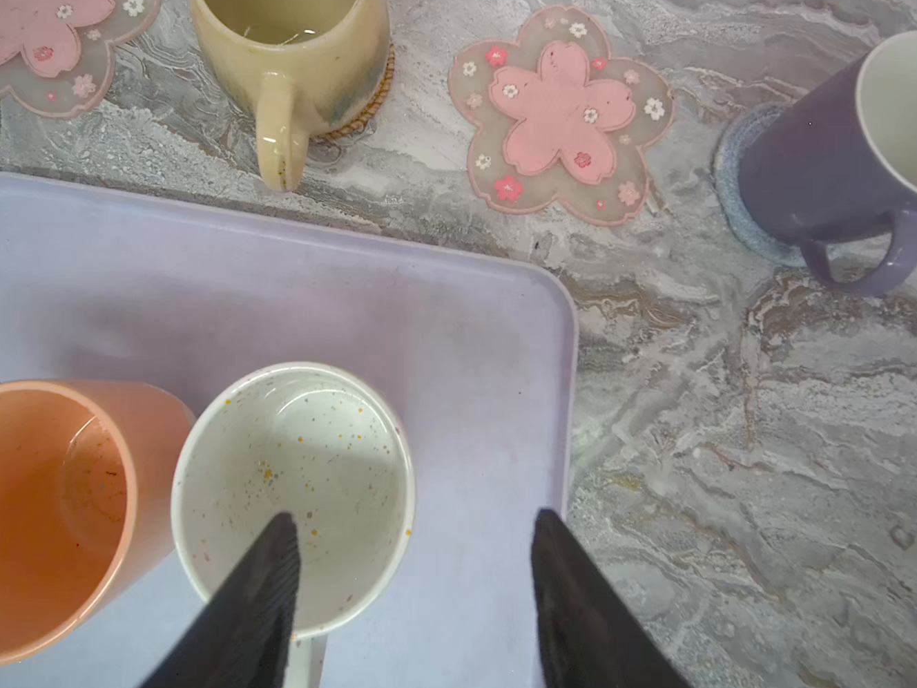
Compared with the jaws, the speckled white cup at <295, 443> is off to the left.
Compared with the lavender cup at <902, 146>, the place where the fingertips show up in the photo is lower.
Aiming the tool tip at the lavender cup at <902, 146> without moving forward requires 28.7cm right and 2.9cm up.
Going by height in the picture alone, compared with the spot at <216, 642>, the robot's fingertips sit higher.
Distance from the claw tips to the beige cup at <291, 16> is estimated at 27.3cm.
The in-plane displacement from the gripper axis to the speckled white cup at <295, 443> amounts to 6.4cm left and 10.4cm down.
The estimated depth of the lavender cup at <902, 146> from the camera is 27.2cm.
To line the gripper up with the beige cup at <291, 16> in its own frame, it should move 7.2cm left and 9.3cm up.
